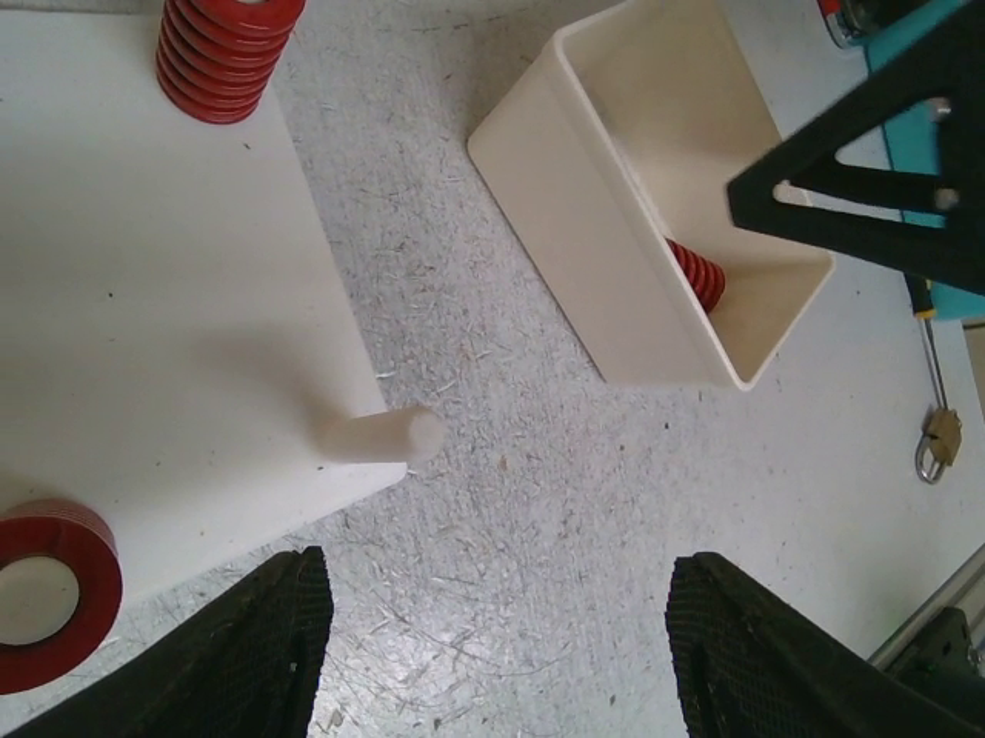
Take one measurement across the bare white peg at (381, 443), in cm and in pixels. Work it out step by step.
Actual size: about 1.3 cm
Edges: (381, 412), (381, 462)
Size in pixels = 462 - 412 = 50 px
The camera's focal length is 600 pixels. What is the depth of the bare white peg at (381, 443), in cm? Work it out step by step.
Depth = focal length * actual size / size in pixels = 600 * 1.3 / 50 = 15.6 cm
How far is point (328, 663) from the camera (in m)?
0.195
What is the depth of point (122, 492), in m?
0.157
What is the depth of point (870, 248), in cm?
16.3
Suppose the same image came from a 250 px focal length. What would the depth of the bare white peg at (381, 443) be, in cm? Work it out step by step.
Depth = focal length * actual size / size in pixels = 250 * 1.3 / 50 = 6.5 cm
